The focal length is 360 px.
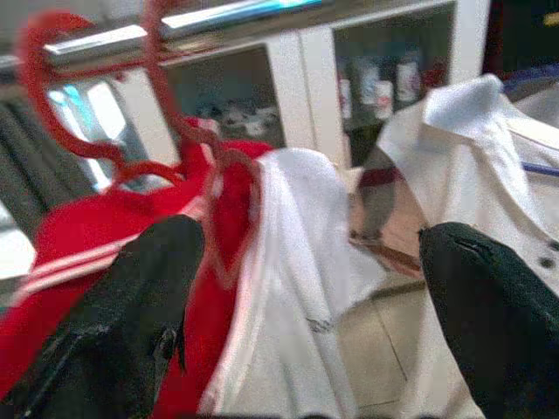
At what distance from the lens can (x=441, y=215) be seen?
0.36m

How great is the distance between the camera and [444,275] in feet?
0.29

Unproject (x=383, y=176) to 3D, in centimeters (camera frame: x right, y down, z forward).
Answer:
(10.9, -3.5, 38.8)

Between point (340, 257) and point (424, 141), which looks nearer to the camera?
point (424, 141)

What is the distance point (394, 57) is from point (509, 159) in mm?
676

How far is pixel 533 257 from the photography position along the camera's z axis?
0.32 m

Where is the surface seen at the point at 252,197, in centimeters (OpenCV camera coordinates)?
(-2.0, -0.7, 23.5)

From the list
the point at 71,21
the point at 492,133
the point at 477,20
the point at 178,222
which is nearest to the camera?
the point at 178,222

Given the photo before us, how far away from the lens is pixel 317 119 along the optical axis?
31.14 inches

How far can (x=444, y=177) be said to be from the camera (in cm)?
34.2

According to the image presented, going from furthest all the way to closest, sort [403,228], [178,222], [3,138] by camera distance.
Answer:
1. [3,138]
2. [403,228]
3. [178,222]

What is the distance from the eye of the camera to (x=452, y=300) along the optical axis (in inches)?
3.37

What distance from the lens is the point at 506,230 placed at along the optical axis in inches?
12.53

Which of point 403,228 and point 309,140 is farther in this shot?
point 309,140

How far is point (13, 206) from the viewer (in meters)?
1.09

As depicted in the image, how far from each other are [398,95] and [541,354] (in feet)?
3.08

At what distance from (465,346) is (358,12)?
151mm

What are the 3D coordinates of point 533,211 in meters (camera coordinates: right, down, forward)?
(0.208, 0.002, 0.294)

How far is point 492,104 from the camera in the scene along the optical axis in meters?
0.28

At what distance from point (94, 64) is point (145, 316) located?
0.13 meters

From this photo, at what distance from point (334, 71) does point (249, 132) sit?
0.26 metres

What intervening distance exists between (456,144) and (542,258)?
128 mm
